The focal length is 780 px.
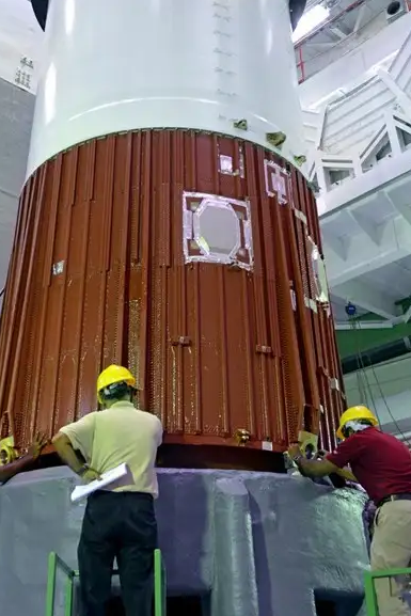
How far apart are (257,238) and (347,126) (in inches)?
280

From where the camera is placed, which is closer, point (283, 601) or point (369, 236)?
point (283, 601)

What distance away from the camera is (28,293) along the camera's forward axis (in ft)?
21.8

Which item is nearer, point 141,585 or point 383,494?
point 141,585

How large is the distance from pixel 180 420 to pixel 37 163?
3003mm

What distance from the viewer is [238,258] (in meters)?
6.39

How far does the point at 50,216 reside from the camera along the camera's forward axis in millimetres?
6764

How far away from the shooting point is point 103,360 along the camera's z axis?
19.5ft

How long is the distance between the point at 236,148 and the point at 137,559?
3729mm

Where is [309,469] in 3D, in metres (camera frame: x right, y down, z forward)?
(0.72, 1.11, 5.64)

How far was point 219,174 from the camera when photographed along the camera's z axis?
260 inches

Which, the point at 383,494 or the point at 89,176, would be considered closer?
the point at 383,494

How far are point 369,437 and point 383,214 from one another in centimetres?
747

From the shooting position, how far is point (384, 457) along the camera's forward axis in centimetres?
531

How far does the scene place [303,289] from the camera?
22.2 feet

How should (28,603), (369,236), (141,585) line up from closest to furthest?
(141,585)
(28,603)
(369,236)

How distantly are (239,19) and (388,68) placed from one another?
5970 millimetres

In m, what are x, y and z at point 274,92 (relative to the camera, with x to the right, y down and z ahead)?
(0.67, -2.08, 7.36)

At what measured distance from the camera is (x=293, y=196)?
7.16m

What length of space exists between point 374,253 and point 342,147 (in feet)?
6.14

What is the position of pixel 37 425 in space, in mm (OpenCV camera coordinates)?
(-1276, 884, 6017)

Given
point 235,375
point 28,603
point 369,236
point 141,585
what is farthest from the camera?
point 369,236

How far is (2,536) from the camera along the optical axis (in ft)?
17.5
